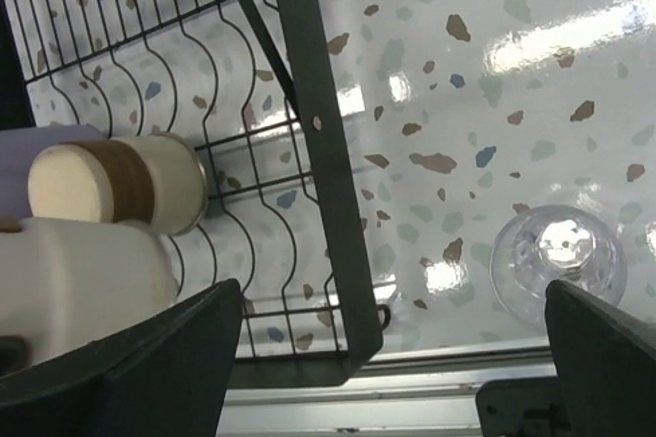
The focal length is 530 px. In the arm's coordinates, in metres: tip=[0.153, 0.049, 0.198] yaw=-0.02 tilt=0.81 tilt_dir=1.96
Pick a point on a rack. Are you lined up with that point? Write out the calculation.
Rack: pixel (154, 15)
Where the gripper would land if lowered straight down: (515, 216)
Error right in the picture ≈ -0.275 m
Error up in the picture ≈ 0.144 m
Picture right, in the arm's axes = (cos(yaw), sin(yaw)) = (cos(-0.02), sin(-0.02)) = (1.000, -0.020)
Picture up, in the arm's axes = (-sin(yaw), cos(yaw)) = (0.020, 1.000)
Move = error right × picture right + error up × picture up = -0.275 × (1.000, -0.020) + 0.144 × (0.020, 1.000) = (-0.272, 0.149) m
Goal = tip + move = (0.153, 0.049) + (-0.272, 0.149) = (-0.119, 0.198) m
Distance to move = √((-0.272)² + 0.149²) = 0.310 m
Lined up (within 0.02 m)? 0.310 ≥ 0.02, so no
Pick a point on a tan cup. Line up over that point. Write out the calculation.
Tan cup: pixel (120, 178)
Where the gripper would land if lowered straight down: (515, 216)
Error right in the picture ≈ -0.218 m
Error up in the picture ≈ 0.024 m
Picture right, in the arm's axes = (cos(yaw), sin(yaw)) = (cos(-0.02), sin(-0.02)) = (1.000, -0.020)
Picture up, in the arm's axes = (-sin(yaw), cos(yaw)) = (0.020, 1.000)
Move = error right × picture right + error up × picture up = -0.218 × (1.000, -0.020) + 0.024 × (0.020, 1.000) = (-0.218, 0.028) m
Goal = tip + move = (0.153, 0.049) + (-0.218, 0.028) = (-0.065, 0.077) m
Distance to move = √((-0.218)² + 0.028²) = 0.220 m
Lined up to begin with (within 0.02 m)? 0.220 ≥ 0.02, so no
